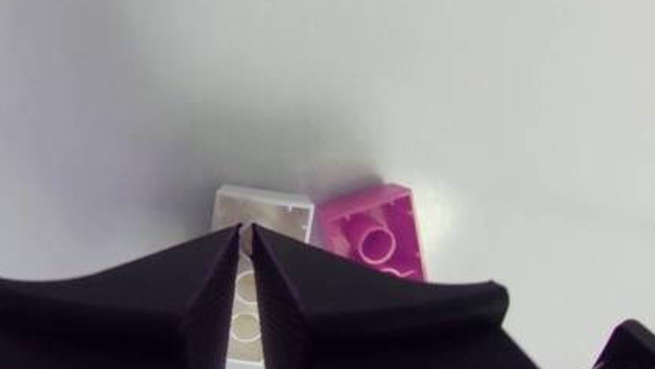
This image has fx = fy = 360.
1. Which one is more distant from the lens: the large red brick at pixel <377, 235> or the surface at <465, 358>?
large red brick at pixel <377, 235>
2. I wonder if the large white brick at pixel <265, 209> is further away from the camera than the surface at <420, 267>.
yes
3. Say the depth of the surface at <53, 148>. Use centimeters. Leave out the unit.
11.4
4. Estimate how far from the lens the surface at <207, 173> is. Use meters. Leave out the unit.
0.128
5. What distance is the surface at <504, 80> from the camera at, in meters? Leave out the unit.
0.146
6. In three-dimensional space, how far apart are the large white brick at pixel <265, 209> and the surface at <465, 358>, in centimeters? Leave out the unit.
11.2
